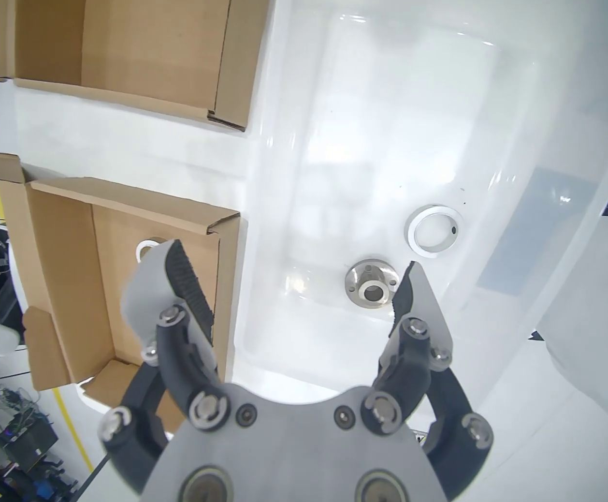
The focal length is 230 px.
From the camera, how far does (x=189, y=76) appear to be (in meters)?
0.21

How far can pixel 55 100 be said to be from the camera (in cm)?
23.8

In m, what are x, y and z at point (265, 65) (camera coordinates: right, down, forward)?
(-0.035, -0.165, 0.200)

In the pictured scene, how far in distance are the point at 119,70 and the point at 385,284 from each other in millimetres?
346

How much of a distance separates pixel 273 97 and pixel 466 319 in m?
0.30

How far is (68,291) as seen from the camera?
275 millimetres

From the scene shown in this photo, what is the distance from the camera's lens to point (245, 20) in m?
0.16

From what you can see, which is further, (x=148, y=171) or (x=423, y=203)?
(x=148, y=171)

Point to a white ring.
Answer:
(434,229)

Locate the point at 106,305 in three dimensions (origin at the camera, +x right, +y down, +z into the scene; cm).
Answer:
(-30.3, 8.3, 33.0)

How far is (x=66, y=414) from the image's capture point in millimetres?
1883

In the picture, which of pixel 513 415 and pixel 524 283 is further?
pixel 513 415

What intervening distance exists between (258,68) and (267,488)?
0.874ft

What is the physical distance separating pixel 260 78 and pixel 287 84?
0.084 ft

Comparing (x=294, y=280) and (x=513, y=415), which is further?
(x=513, y=415)

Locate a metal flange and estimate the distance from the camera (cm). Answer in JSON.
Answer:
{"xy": [372, 290], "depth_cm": 23.4}

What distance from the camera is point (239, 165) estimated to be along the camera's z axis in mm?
233

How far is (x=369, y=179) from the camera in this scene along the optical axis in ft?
0.71

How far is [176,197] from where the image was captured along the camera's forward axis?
10.04 inches
